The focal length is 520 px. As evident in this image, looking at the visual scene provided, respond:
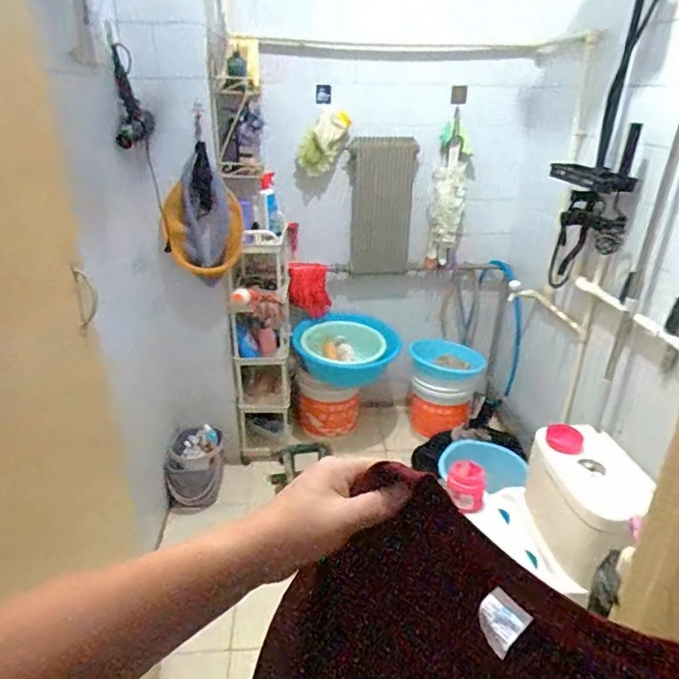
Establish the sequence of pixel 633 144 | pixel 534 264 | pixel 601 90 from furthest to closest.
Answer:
pixel 534 264, pixel 601 90, pixel 633 144

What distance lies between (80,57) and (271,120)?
697 millimetres

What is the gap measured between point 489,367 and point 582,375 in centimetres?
81.3

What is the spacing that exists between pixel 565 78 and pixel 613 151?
694 mm

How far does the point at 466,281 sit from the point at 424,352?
369 mm

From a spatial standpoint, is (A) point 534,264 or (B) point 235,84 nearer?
(B) point 235,84

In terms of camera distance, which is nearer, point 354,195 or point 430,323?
point 354,195

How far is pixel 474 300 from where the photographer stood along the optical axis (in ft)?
7.74

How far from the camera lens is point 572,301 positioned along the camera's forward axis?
1769 millimetres

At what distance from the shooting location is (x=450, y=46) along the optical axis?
2.09 m

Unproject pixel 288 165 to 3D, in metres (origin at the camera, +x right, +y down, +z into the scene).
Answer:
(-0.191, -0.657, 1.948)

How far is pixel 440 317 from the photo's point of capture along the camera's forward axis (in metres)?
2.42

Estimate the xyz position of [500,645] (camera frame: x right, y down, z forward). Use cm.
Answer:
(9.3, 17.7, 29.7)

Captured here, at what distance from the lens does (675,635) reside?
427mm

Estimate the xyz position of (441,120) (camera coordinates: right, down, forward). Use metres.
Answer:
(0.401, -0.858, 2.021)

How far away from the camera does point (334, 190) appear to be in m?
2.08

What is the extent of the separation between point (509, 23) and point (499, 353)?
1.39 m

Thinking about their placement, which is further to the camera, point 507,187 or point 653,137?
point 507,187

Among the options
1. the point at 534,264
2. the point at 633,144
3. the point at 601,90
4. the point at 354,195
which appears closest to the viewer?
the point at 633,144

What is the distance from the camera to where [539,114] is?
2076 millimetres

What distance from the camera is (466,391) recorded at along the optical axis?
7.572 feet

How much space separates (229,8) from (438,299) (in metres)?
1.41

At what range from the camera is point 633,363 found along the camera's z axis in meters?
1.52
